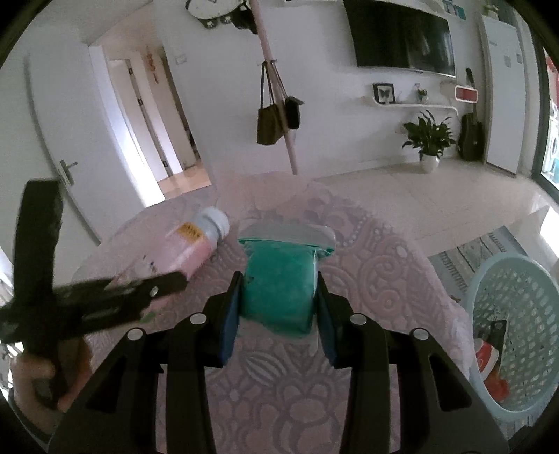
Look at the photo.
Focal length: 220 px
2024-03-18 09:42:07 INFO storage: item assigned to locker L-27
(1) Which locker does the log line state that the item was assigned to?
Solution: Locker L-27
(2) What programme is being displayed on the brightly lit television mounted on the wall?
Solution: The television on the wall is not brightly lit; its screen is dark.
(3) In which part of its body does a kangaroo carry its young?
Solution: A female kangaroo carries her young in a pouch on her abdomen.
(4) depth from camera for the potted plant at [429, 140]
I need it in centimetres. Reply in plain English.
Solution: 132.3 cm, roughly.
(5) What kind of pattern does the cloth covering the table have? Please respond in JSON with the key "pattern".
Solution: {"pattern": "embossed floral"}
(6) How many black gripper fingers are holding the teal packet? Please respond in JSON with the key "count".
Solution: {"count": 2}
